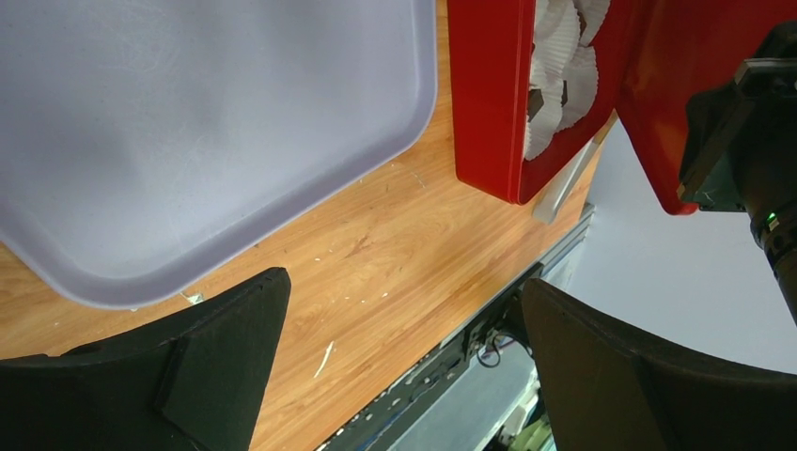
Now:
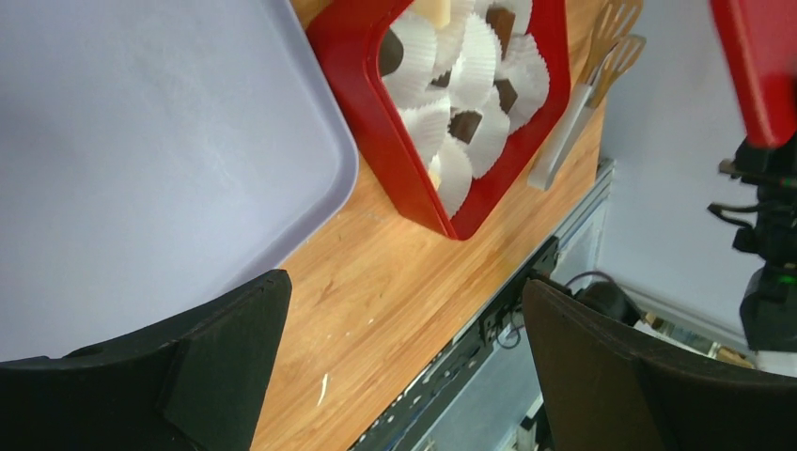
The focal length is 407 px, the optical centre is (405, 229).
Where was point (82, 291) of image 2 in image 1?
[149, 145]
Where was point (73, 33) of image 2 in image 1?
out of view
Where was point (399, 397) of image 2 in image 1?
[383, 394]
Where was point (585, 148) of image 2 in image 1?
[580, 183]
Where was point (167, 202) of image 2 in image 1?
[261, 77]
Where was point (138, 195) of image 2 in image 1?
[238, 56]
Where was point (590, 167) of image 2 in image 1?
[579, 204]
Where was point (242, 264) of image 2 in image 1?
[301, 180]
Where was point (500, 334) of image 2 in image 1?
[480, 349]
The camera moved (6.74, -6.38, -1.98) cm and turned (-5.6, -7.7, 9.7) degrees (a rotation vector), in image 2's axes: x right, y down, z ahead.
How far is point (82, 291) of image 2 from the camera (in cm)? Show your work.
In image 1: (149, 145)
Lens distortion: small
Corrected for the turn = (149, 145) rotated by (5.6, 7.7, -9.7) degrees = (203, 148)
Shift in y = 148 - 291 = -143 px
Pixels from centre = 148 - 229 = -81 px
Depth = (focal length · move down - pixels from centre · move ahead) / shift = (407 · (-6.38) - (-81) · (-1.98)) / (-143) = (-2596.66 - 160.38) / (-143) = -2757.04 / (-143) = 19.3 cm
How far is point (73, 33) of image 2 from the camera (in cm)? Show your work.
In image 1: out of view, so can't triangulate
Estimated depth ≈ 15.7 cm
